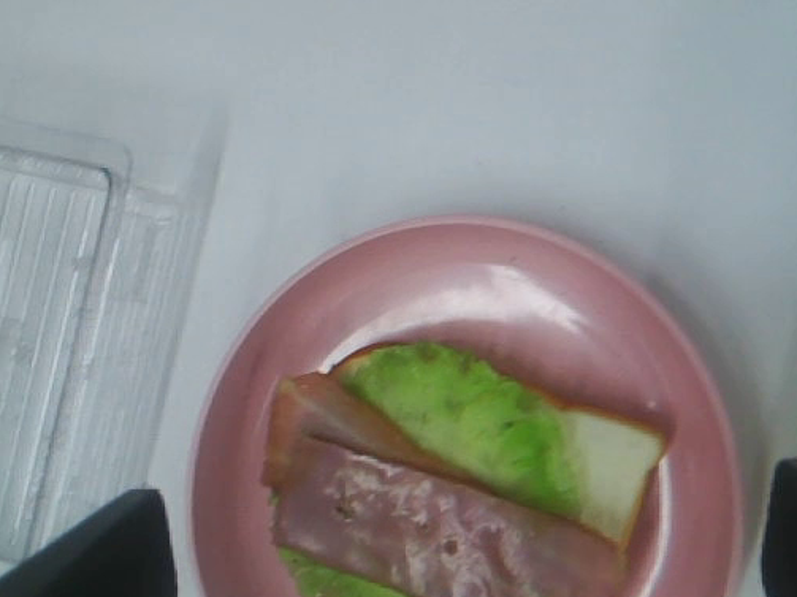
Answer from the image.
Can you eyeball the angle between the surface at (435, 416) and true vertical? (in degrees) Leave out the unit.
86
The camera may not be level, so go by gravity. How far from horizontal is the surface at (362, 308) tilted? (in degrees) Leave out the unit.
27
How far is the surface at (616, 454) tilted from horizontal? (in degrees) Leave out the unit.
2
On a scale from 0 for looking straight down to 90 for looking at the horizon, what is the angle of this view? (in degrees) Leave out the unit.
17
